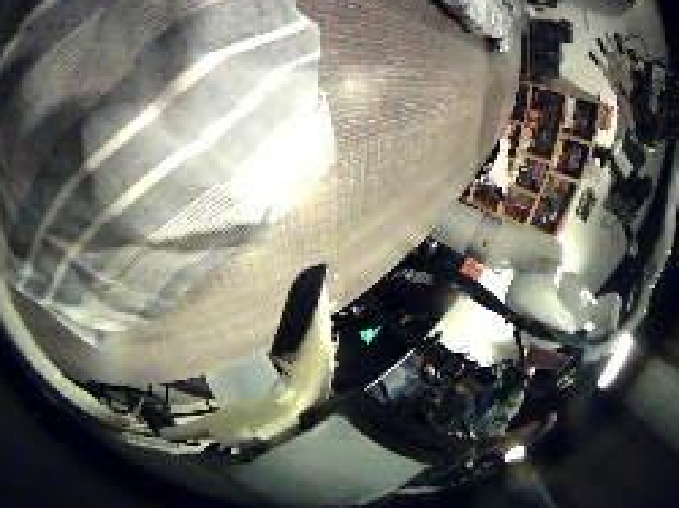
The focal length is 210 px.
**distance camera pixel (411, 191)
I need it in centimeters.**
Approximately 15.9 centimeters.

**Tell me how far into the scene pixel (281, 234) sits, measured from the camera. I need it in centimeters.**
Pixel (281, 234) sits about 9.7 centimeters away.

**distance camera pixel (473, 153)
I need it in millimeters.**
Pixel (473, 153) sits about 246 millimeters away.

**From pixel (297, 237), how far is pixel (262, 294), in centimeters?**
Best guess: 4.1 centimeters.

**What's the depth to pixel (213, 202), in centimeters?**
Estimated at 6.5 centimeters.

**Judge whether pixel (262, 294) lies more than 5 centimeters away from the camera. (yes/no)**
Yes.

